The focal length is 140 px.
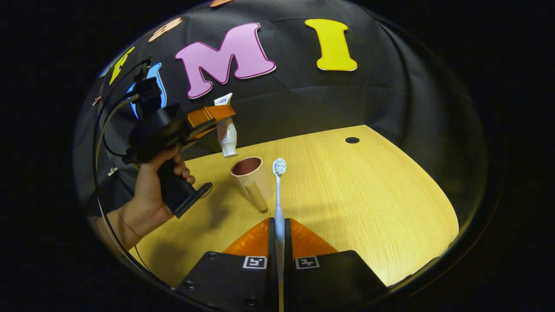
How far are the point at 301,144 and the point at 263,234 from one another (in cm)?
44.1

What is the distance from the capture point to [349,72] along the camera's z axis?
36.8 centimetres

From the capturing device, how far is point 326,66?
364mm

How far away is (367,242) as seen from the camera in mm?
150

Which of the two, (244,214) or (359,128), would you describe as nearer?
(244,214)

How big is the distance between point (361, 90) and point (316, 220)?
53.7cm

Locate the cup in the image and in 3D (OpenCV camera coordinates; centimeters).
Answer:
(251,176), at (-5.2, 3.8, 27.0)

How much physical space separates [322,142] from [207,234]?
0.48 m

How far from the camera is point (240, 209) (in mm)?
306

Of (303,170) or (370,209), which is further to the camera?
(303,170)

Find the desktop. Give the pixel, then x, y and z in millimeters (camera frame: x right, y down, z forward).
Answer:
(368, 194), at (188, 82, 236)

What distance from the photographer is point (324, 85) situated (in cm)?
42.0

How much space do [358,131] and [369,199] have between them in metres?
0.37

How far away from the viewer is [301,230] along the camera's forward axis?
0.11m

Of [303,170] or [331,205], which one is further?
[303,170]

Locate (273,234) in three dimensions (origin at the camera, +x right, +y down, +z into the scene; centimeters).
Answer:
(-0.4, 7.5, 10.7)

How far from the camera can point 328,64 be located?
1.176 feet

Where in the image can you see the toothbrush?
[278,190]

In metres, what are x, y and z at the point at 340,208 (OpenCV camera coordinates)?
(0.120, 0.106, 0.235)

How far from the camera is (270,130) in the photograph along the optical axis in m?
0.57
